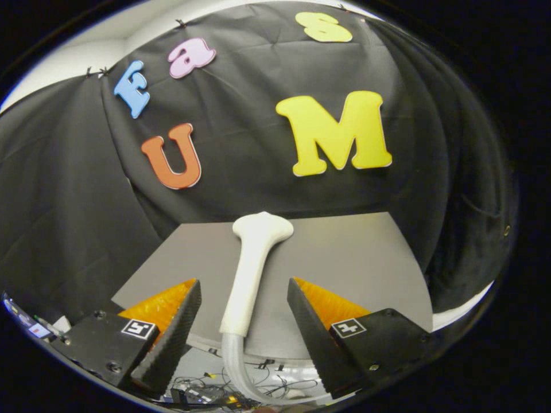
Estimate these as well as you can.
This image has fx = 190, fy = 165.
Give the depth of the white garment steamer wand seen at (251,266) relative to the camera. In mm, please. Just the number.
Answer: 247
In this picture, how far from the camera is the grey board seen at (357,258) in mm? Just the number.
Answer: 285
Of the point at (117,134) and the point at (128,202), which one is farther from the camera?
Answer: point at (128,202)
